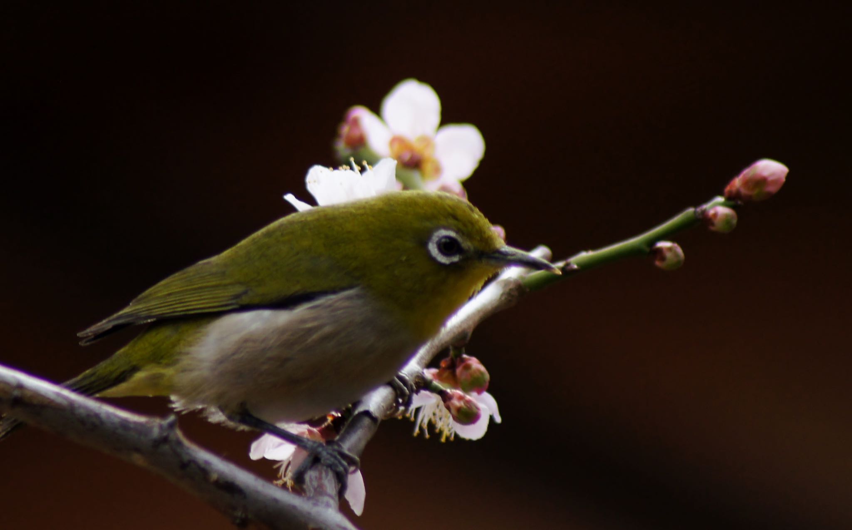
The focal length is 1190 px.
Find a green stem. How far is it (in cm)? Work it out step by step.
Pixel: (625, 246)
Edge pixels: (526, 287), (736, 203)
Size in pixels = sqrt((736 - 526)^2 + (287 - 203)^2) = 226 px
Real size: about 4.1 cm
Depth = focal length * real size / size in pixels = 1190 * 4.1 / 226 = 21.6 cm
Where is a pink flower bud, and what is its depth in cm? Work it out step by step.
Pixel: (757, 181)
Edge pixels: (725, 196), (786, 168)
Size in pixels = sqrt((786 - 725)^2 + (196 - 168)^2) = 67 px
Real size: about 1.2 cm
Depth = focal length * real size / size in pixels = 1190 * 1.2 / 67 = 21.3 cm
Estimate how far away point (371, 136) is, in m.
0.256
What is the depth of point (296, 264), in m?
0.226
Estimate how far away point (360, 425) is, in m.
0.215
